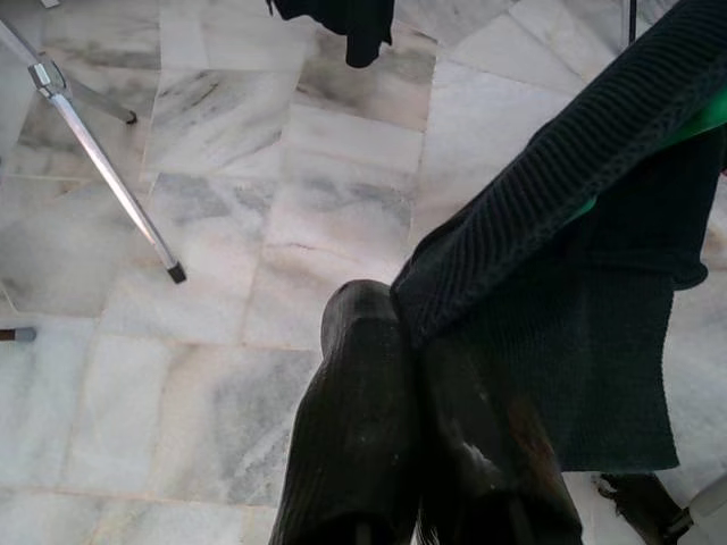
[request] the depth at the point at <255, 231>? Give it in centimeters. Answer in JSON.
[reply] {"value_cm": 89.0}
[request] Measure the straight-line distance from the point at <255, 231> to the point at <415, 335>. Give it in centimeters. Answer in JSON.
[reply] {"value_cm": 85.6}
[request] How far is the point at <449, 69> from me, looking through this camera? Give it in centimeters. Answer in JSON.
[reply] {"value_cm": 104.7}
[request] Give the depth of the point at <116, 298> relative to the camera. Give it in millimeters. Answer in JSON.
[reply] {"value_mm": 842}
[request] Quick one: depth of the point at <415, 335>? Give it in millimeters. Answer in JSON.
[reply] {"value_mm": 70}
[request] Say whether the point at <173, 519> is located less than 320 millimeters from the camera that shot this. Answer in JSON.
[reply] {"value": false}
